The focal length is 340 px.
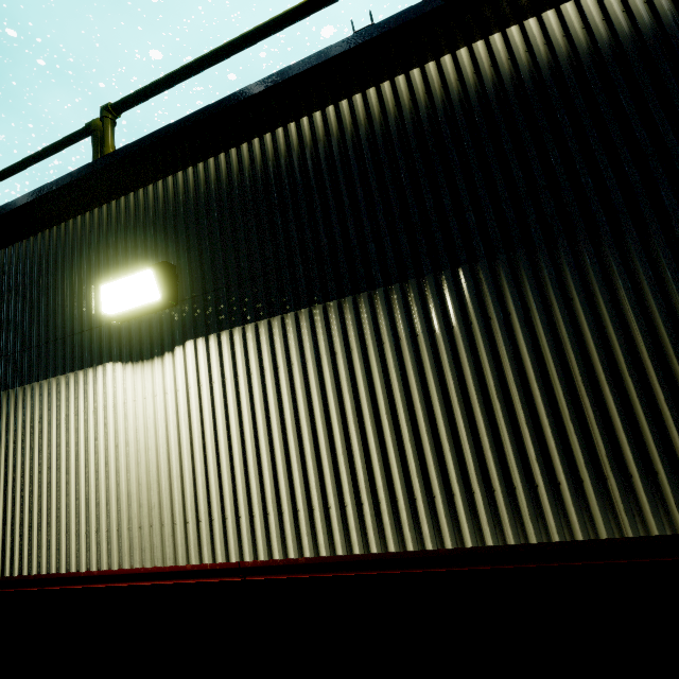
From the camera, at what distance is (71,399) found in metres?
2.26

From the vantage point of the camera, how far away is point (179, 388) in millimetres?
2010

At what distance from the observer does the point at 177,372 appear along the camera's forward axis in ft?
6.67

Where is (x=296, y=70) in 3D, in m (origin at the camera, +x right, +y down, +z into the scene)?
(-0.23, -1.41, 1.78)

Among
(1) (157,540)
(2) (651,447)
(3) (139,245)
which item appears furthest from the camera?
(3) (139,245)

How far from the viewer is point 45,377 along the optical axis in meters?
2.37

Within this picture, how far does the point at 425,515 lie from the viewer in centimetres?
151

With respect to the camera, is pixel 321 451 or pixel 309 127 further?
pixel 309 127

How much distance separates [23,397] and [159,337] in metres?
1.22

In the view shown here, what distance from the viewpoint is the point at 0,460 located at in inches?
93.5

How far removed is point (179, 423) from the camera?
6.48ft

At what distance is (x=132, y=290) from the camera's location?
2.03 meters

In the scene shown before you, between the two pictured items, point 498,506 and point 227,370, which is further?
point 227,370

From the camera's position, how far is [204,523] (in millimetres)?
1829

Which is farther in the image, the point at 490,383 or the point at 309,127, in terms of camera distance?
the point at 309,127

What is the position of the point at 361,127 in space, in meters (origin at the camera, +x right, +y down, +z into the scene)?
(0.12, -1.19, 1.91)

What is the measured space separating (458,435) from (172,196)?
7.47ft

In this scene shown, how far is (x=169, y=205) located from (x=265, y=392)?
1452mm

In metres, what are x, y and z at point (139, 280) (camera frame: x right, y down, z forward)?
(-1.19, -0.35, 2.03)

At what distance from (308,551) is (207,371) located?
3.57 ft

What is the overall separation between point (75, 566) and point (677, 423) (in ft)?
10.3

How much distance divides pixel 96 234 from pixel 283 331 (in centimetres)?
170

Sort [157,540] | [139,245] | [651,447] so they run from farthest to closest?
[139,245]
[157,540]
[651,447]
